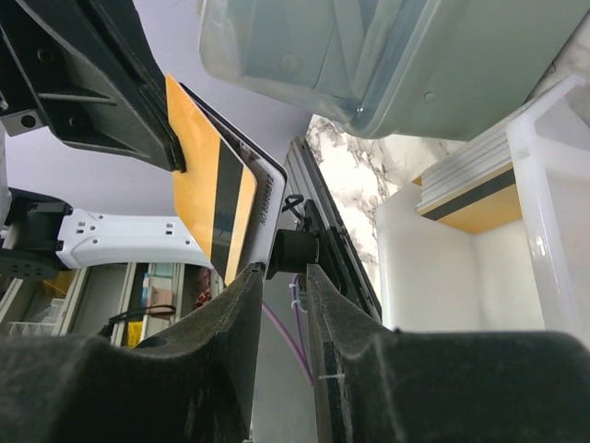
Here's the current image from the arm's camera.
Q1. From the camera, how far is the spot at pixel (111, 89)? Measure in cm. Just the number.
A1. 14

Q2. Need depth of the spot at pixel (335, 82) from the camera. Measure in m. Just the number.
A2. 0.21

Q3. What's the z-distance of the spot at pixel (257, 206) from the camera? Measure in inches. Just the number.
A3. 5

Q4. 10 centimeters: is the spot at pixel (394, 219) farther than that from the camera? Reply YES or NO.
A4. YES

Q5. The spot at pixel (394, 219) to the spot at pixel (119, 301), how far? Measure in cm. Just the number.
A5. 239

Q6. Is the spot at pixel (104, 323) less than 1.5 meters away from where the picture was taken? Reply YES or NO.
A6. NO

